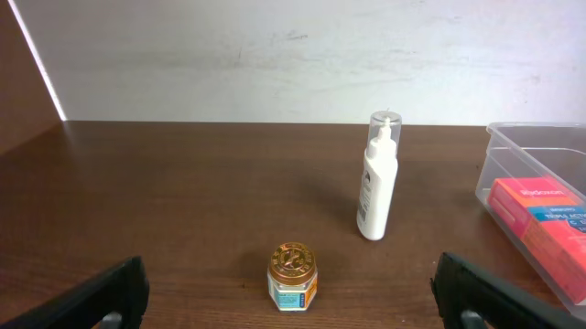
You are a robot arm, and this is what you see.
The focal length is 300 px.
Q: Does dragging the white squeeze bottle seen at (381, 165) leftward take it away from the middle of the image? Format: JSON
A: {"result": "no"}
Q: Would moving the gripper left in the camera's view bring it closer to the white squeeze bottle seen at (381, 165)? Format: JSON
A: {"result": "no"}
